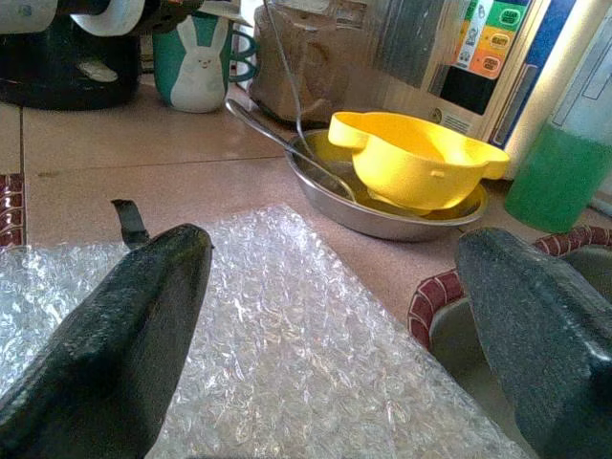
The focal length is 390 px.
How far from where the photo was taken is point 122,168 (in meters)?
0.292

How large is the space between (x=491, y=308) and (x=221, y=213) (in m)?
0.204

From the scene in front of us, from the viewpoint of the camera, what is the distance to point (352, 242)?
0.258 metres

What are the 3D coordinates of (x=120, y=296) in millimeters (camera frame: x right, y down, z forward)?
(-31, 12, 64)

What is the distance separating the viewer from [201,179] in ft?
0.986

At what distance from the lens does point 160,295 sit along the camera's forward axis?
0.068 meters

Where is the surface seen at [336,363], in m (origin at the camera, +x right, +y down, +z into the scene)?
(0.013, 0.055, 0.153)

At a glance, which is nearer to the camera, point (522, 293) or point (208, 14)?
point (522, 293)

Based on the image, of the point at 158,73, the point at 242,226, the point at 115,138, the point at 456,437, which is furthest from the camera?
the point at 158,73

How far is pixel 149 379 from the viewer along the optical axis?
6.5 centimetres

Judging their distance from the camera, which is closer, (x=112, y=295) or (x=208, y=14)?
(x=112, y=295)

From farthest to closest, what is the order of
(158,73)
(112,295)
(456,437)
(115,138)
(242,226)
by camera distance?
(158,73) → (115,138) → (242,226) → (456,437) → (112,295)

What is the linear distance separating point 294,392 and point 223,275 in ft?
0.229

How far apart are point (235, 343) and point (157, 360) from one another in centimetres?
9.0

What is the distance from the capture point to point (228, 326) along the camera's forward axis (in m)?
0.162

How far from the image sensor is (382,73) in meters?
0.410

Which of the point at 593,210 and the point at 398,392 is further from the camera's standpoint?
the point at 593,210

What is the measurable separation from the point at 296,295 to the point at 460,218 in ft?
0.452

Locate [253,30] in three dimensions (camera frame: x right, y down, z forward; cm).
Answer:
(-5.6, -21.7, 43.0)

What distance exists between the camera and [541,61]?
1.035 feet

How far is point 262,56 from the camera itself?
42.1 cm

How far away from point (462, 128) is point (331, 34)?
6.27 inches

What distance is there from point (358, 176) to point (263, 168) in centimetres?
8.6
